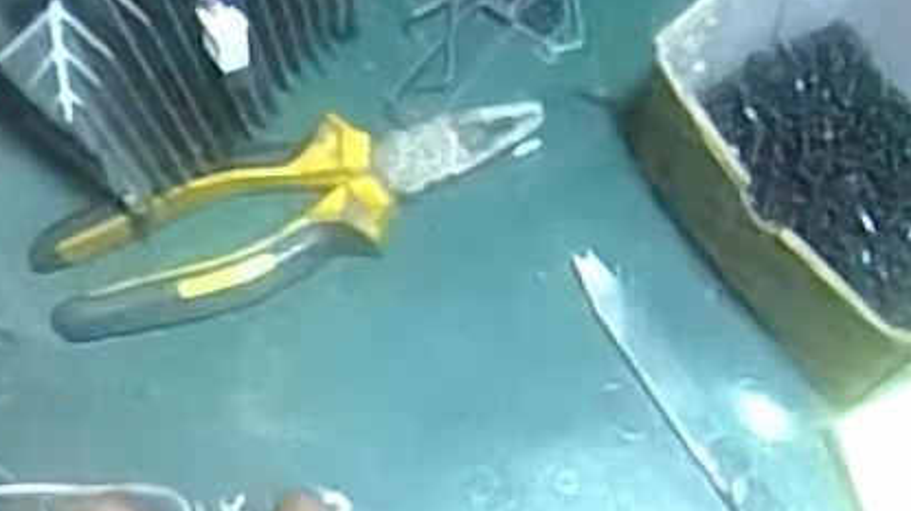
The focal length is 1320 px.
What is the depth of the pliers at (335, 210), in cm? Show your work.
Edge pixels: (53, 310), (543, 116)
Actual size across the view: about 20.7 cm
Apparent size = sqrt((543 - 53)^2 + (310 - 116)^2) = 527 px
Distance from the camera = focal length * actual size / apparent size = 1320 * 20.7 / 527 = 51.8 cm
